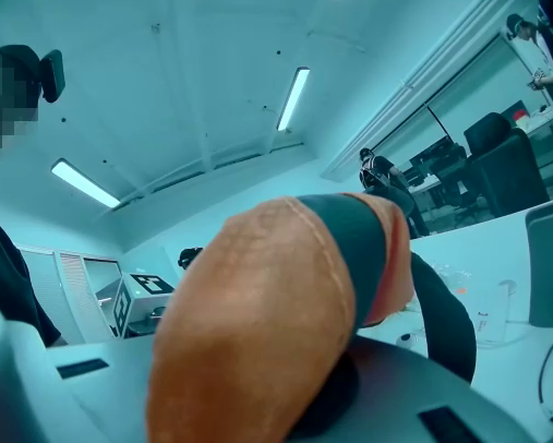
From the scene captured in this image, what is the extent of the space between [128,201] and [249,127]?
112.22 inches

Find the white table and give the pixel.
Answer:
[517, 244]

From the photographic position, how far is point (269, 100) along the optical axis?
248.4cm

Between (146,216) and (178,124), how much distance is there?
184.5 cm

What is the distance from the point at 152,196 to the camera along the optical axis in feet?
9.161

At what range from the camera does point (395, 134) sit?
242.7 cm

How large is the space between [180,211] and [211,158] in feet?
3.885

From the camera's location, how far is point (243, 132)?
287.9cm

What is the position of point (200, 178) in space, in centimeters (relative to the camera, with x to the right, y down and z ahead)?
(-153.3, -89.8, 310.2)

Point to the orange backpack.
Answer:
(264, 321)

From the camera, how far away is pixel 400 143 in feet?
7.986

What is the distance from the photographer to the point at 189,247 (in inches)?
103.74

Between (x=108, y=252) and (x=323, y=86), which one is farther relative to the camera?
(x=323, y=86)

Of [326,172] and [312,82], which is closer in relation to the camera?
[312,82]

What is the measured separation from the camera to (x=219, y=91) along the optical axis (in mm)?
1911

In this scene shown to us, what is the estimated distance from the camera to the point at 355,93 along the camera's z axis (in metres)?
2.345

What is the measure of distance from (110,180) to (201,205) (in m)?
1.698

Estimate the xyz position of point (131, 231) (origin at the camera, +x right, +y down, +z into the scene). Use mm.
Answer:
(-2800, 163, 2505)

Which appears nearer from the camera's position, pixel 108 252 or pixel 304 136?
pixel 108 252
